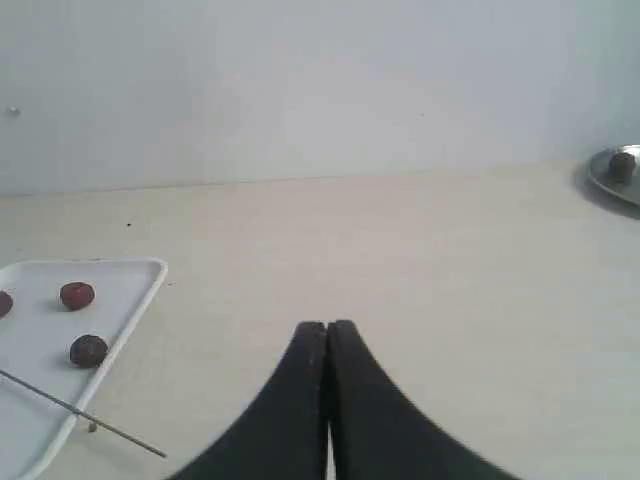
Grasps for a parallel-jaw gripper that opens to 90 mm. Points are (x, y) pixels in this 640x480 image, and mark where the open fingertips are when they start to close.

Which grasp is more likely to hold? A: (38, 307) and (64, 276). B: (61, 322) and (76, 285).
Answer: B

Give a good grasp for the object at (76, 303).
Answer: [[51, 311], [106, 291]]

